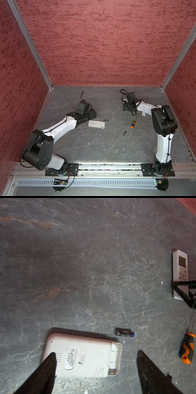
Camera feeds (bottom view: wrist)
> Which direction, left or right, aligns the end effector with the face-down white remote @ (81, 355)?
left
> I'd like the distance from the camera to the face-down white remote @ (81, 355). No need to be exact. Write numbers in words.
seventeen centimetres
